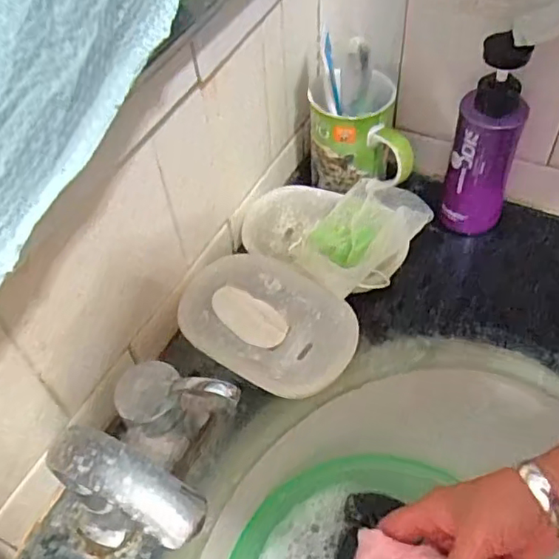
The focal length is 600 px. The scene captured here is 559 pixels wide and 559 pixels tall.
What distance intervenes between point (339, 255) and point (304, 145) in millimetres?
166

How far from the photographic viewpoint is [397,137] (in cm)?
51.1

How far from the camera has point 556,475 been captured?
36.9 centimetres

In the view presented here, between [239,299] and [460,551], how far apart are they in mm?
256

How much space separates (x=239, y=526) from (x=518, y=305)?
0.32 meters

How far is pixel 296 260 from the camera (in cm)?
52.1

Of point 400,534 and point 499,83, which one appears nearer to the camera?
point 400,534

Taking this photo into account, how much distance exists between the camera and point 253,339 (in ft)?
1.63

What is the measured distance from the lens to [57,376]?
1.301 feet

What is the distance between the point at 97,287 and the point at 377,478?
0.987 feet

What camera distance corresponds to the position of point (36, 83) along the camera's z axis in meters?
0.24

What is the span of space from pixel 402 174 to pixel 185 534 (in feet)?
1.18

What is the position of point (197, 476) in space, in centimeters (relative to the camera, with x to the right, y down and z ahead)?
(-6.2, 14.8, 44.6)

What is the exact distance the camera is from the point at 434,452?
0.55 m

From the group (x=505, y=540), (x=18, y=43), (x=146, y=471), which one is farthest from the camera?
(x=505, y=540)

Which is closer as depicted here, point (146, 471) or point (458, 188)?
point (146, 471)

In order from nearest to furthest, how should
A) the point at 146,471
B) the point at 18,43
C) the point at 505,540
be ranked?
the point at 18,43
the point at 146,471
the point at 505,540

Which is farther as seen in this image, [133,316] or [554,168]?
[554,168]

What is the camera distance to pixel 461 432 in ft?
1.78

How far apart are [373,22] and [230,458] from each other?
1.331ft

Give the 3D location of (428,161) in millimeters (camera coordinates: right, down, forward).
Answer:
(154, -122, 617)

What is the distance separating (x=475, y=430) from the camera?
540 millimetres

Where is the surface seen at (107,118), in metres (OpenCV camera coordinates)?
(-0.084, -0.078, 0.290)
